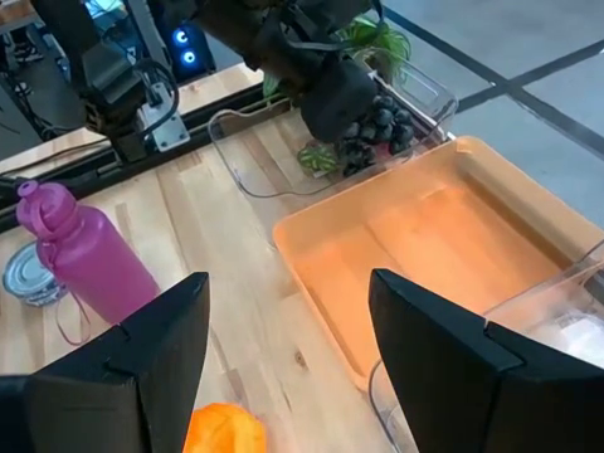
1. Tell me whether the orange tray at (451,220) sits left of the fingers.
no
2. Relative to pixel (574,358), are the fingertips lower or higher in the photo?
The fingertips are higher in the photo.
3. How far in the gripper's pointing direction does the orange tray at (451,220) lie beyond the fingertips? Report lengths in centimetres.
34.0 cm more.
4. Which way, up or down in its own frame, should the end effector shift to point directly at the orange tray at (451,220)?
Move down.
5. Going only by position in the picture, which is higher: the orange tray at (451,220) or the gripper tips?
In the picture, the orange tray at (451,220) appears higher than the gripper tips.
